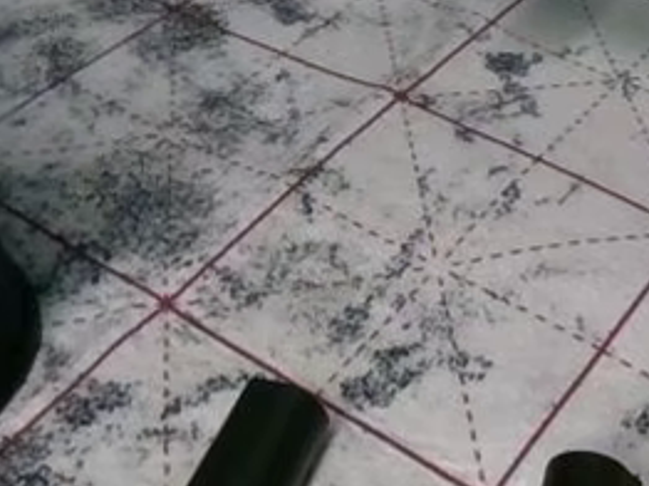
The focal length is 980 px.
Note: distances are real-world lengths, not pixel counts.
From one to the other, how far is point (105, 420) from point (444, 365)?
3.18 inches

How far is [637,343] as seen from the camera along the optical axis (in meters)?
0.233

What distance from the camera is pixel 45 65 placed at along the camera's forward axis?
1.124ft

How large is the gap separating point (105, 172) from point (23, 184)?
0.076ft

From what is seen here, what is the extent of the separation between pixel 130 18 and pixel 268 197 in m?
0.109

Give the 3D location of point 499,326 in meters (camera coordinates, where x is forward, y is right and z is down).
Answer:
(0.242, 0.044, 0.021)

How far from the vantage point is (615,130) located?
29.0cm

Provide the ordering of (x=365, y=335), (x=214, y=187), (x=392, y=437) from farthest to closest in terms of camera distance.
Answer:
(x=214, y=187)
(x=365, y=335)
(x=392, y=437)

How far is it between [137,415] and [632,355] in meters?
0.119

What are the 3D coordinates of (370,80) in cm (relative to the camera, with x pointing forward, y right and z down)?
(31.8, 1.6, -5.1)

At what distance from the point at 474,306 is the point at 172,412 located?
79mm

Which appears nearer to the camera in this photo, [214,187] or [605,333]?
[605,333]

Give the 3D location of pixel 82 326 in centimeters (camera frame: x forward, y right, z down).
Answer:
(25.9, -6.0, 2.2)

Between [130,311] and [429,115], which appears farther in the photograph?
[429,115]

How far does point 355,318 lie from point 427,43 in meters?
0.120

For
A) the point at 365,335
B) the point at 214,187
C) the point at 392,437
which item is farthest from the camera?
the point at 214,187

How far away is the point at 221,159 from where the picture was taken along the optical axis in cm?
29.9

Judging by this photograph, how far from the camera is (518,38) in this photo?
32.8 centimetres

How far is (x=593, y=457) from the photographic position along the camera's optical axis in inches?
7.54

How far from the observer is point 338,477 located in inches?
8.55

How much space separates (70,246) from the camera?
0.917 feet

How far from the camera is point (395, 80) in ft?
1.040

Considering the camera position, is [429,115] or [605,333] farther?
[429,115]
